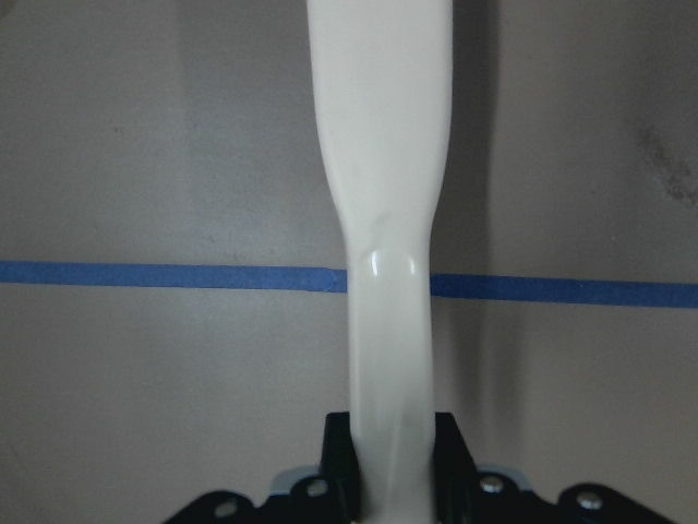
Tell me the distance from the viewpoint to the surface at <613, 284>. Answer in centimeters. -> 20.2 cm.
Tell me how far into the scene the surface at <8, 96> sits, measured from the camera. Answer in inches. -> 8.0 in.
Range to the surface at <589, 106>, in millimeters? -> 186 mm.
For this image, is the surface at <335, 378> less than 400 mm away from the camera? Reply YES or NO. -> YES.
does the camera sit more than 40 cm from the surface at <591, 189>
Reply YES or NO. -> NO.
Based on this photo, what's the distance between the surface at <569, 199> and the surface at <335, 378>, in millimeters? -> 121 mm.
